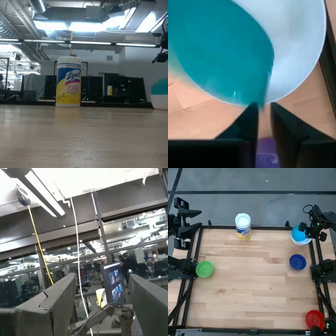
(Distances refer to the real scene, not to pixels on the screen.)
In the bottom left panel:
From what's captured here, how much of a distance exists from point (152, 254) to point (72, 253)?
190.3 centimetres

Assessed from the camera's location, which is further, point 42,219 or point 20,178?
point 42,219

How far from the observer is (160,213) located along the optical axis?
11.733 feet

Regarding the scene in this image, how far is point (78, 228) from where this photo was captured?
3.506 m

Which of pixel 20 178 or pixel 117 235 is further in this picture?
pixel 117 235

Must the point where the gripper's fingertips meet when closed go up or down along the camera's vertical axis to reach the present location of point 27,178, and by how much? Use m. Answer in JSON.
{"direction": "up", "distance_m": 0.667}

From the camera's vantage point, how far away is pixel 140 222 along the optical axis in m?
3.639

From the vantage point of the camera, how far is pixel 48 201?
182.6 centimetres

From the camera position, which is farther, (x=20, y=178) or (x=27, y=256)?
(x=27, y=256)

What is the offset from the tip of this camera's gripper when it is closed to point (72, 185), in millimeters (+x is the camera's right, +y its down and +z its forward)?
(-256, -1386, 3005)

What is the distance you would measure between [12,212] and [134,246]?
9.962 ft

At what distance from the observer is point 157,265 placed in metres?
3.513

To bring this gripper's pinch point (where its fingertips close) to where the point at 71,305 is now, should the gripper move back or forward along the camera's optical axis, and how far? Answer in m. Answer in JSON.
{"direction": "back", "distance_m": 0.020}

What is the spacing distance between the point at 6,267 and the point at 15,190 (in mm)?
1791

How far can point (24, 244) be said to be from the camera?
3.514 meters

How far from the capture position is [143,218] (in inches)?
143.17

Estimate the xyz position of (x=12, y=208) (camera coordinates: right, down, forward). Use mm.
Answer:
(-1626, -985, 3444)

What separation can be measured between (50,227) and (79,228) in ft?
2.253

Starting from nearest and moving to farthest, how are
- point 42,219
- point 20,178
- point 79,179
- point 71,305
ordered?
1. point 71,305
2. point 20,178
3. point 79,179
4. point 42,219

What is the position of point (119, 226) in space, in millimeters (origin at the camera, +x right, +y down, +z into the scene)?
(861, -609, 3672)

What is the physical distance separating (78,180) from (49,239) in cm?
140.5

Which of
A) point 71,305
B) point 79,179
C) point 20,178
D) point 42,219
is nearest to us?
point 71,305

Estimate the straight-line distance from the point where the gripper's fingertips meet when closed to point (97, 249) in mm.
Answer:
3533

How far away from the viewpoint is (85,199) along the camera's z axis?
355.2 cm

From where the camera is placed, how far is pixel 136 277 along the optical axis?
9.3cm

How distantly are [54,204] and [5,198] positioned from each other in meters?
1.642

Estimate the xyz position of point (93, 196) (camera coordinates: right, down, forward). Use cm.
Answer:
(22.4, -128.7, 351.8)
